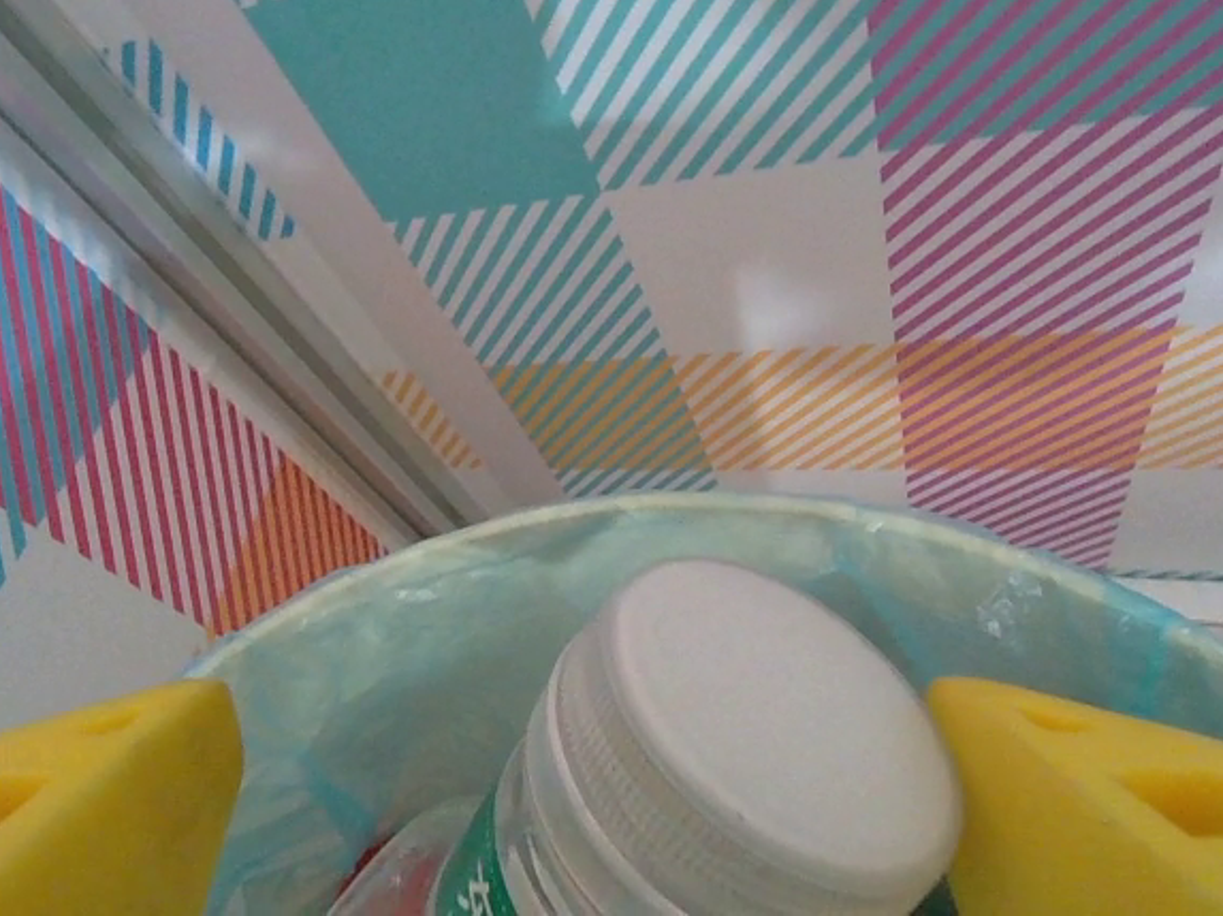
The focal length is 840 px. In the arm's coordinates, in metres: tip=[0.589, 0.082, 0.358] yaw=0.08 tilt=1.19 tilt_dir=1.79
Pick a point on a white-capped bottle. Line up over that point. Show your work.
White-capped bottle: pixel (754, 746)
Spot straight below the gripper: (577, 723)
Error right in the image ≈ 0.020 m
Error up in the image ≈ -0.007 m
Image right, in the arm's axes = (cos(yaw), sin(yaw)) = (cos(0.08), sin(0.08)) = (0.997, 0.080)
Image up, in the arm's axes = (-sin(yaw), cos(yaw)) = (-0.080, 0.997)
Move = error right × image right + error up × image up = 0.020 × (0.997, 0.080) + (-0.007) × (-0.080, 0.997) = (0.021, -0.005) m
New position = tip + move = (0.589, 0.082) + (0.021, -0.005) = (0.610, 0.077) m
Distance to move = √(0.021² + (-0.005)²) = 0.022 m
Lined up to begin with (within 0.02 m)? 0.022 ≥ 0.02, so no
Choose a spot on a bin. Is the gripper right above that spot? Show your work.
Bin: pixel (925, 545)
Spot straight below the gripper: (577, 723)
Error right in the image ≈ 0.045 m
Error up in the image ≈ 0.033 m
Image right, in the arm's axes = (cos(yaw), sin(yaw)) = (cos(0.08), sin(0.08)) = (0.997, 0.080)
Image up, in the arm's axes = (-sin(yaw), cos(yaw)) = (-0.080, 0.997)
Move = error right × image right + error up × image up = 0.045 × (0.997, 0.080) + 0.033 × (-0.080, 0.997) = (0.042, 0.037) m
New position = tip + move = (0.589, 0.082) + (0.042, 0.037) = (0.631, 0.119) m
Distance to move = √(0.042² + 0.037²) = 0.056 m
Lined up (within 0.02 m)? 0.056 ≥ 0.02, so no
